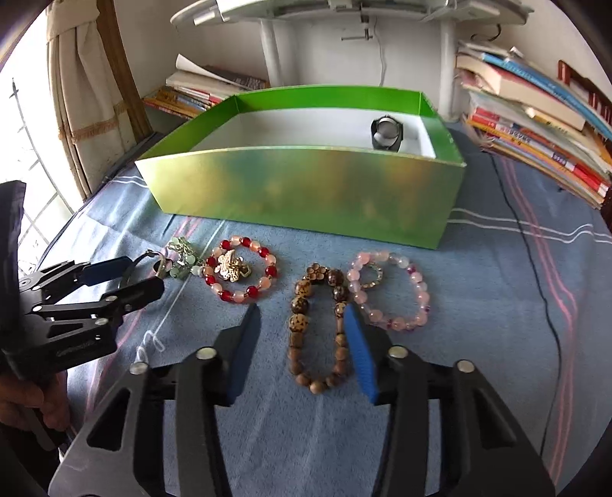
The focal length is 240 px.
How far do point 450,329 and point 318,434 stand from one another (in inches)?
3.83

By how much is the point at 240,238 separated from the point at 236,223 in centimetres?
2.7

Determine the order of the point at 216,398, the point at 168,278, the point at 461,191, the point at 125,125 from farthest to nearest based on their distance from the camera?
the point at 125,125 > the point at 461,191 > the point at 168,278 > the point at 216,398

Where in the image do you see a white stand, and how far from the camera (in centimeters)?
[270,50], 34.0 centimeters

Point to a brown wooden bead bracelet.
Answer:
[306,337]

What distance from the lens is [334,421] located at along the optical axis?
9.7 cm

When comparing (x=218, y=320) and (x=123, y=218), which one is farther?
(x=123, y=218)

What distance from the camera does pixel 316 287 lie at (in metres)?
0.15

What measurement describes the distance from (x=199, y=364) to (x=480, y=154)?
361 mm

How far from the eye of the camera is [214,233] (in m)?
0.20

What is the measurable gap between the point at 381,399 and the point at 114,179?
0.54 metres

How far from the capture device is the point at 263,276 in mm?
156

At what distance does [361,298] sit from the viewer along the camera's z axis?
13.6 centimetres

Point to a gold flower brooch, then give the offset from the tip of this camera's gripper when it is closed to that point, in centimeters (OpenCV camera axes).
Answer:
(230, 268), offset (-5.2, -2.3, 3.1)

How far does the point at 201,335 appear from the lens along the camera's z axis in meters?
0.14

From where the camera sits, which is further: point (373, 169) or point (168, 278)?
point (168, 278)

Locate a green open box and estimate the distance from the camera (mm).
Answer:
[306, 187], 151 mm

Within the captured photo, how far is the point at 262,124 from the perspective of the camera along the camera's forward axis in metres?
0.31

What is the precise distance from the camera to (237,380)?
7.1 cm

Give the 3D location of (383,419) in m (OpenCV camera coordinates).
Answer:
(0.042, 0.089, 0.093)

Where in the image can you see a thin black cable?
(543, 298)

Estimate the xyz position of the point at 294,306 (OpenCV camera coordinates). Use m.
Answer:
(-0.005, 0.035, 0.138)

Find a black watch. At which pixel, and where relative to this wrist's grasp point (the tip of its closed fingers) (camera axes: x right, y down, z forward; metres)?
[387, 133], offset (0.105, -0.180, 0.126)
